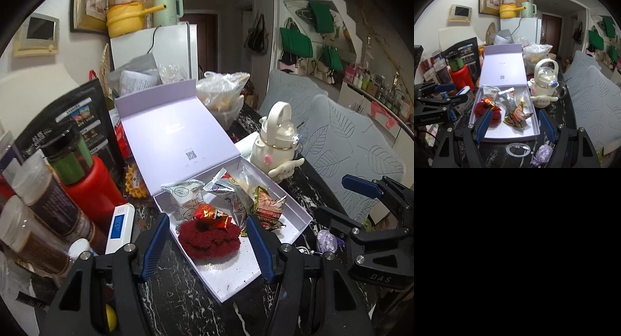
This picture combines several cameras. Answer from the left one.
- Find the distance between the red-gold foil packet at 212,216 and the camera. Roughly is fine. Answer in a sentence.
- From the lens, the red-gold foil packet at 212,216 is about 0.24m away.
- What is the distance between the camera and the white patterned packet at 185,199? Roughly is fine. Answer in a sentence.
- The camera is separated from the white patterned packet at 185,199 by 0.27m.
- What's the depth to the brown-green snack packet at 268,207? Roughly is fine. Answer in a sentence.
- The z-distance from the camera to the brown-green snack packet at 268,207 is 0.26m.
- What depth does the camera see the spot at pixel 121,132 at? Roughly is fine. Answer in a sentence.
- The range from the camera to the spot at pixel 121,132 is 0.38m.
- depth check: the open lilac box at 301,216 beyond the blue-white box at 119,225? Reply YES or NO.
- YES
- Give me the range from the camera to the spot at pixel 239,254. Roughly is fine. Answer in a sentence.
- The camera sees the spot at pixel 239,254 at a depth of 0.26m.
